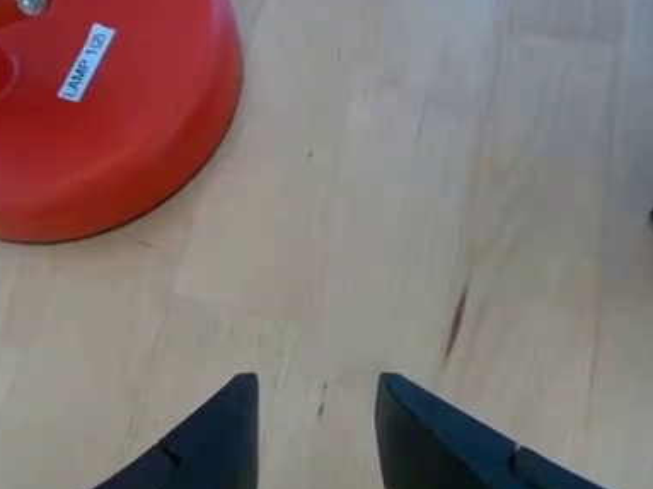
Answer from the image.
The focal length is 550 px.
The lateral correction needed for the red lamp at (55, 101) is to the left.
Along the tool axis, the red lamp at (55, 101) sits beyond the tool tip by 0.114 meters.
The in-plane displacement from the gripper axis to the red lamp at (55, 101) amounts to 0.081 meters to the left and 0.057 meters up.
